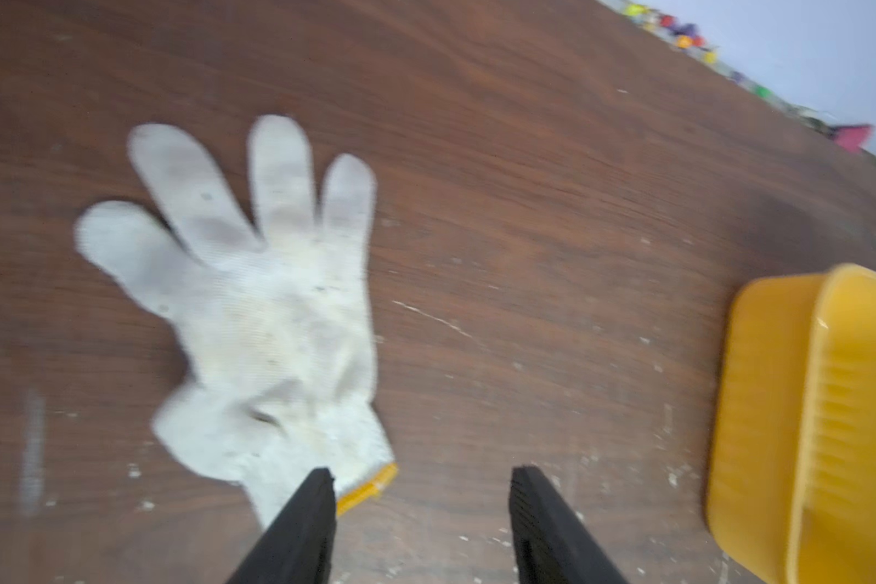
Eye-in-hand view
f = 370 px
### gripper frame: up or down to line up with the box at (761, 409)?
down

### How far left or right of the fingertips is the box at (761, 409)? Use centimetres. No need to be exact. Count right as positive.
+26

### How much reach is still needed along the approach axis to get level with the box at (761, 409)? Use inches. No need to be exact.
6

